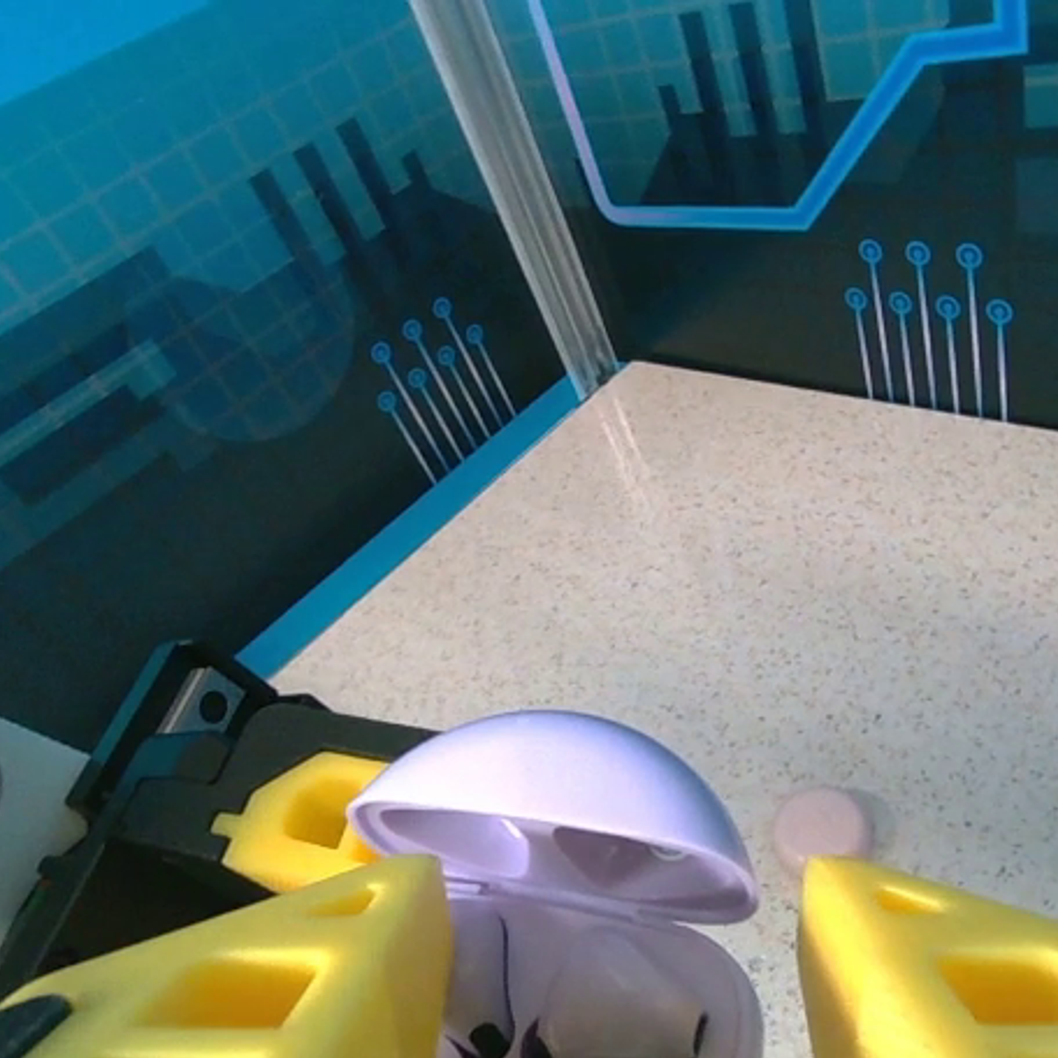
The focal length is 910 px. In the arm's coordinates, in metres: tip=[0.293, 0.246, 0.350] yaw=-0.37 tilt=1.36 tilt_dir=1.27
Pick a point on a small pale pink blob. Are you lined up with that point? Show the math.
Small pale pink blob: pixel (824, 827)
Where the gripper would land if lowered straight down: (678, 997)
Error right in the image ≈ 0.006 m
Error up in the image ≈ 0.215 m
Image right, in the arm's axes = (cos(yaw), sin(yaw)) = (cos(-0.37), sin(-0.37)) = (0.932, -0.362)
Image up, in the arm's axes = (-sin(yaw), cos(yaw)) = (0.362, 0.932)
Move = error right × image right + error up × image up = 0.006 × (0.932, -0.362) + 0.215 × (0.362, 0.932) = (0.083, 0.198) m
New position = tip + move = (0.293, 0.246) + (0.083, 0.198) = (0.376, 0.444) m
Distance to move = √(0.083² + 0.198²) = 0.215 m
Lined up (within 0.02 m)? 0.215 ≥ 0.02, so no
